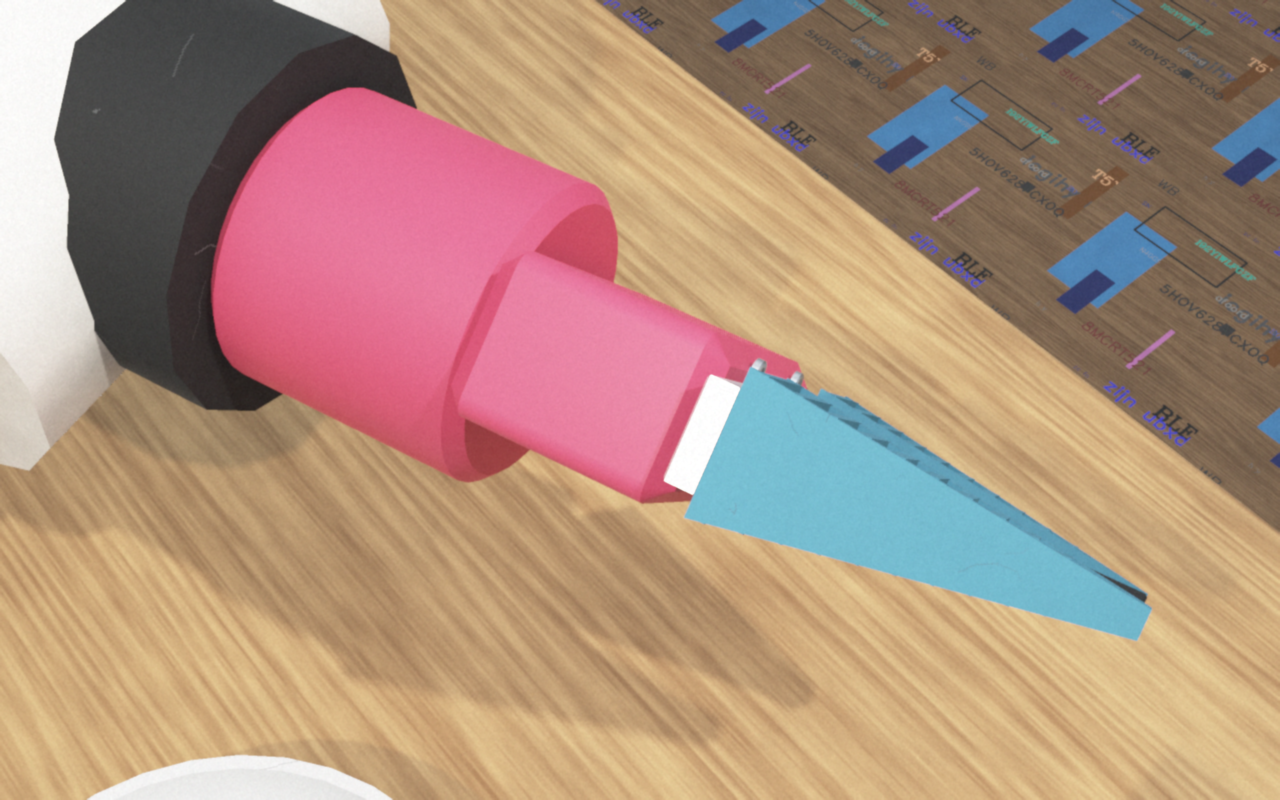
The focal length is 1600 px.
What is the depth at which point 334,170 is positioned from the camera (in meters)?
0.286

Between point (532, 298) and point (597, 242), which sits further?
point (597, 242)

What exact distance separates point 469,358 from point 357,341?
0.085 feet

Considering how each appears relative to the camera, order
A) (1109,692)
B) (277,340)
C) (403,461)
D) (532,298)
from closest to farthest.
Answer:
(532,298) < (277,340) < (1109,692) < (403,461)

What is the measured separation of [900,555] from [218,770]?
17.6 centimetres

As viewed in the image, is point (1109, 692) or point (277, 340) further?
point (1109, 692)

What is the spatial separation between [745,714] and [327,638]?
10.8 centimetres

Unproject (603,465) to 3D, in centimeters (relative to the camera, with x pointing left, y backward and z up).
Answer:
(0.6, -25.8, -1.1)

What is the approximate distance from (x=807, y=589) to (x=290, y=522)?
0.139m

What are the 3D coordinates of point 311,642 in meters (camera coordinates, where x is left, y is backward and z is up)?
(0.084, -0.408, -0.062)

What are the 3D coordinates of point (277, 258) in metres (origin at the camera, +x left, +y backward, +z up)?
(0.065, -0.285, 0.025)

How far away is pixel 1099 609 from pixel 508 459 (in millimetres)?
117

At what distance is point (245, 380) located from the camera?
0.322 m

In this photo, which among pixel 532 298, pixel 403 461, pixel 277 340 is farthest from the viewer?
pixel 403 461

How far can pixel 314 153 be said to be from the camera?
0.945 feet

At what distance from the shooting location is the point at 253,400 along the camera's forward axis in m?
0.328

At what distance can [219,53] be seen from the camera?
29.0 centimetres

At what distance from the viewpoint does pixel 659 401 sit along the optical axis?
25.6 cm

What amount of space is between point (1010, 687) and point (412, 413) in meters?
0.183

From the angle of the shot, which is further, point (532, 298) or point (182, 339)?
point (182, 339)

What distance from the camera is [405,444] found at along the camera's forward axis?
29.3 cm

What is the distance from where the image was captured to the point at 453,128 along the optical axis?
302 millimetres

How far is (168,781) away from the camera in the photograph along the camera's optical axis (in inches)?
13.73
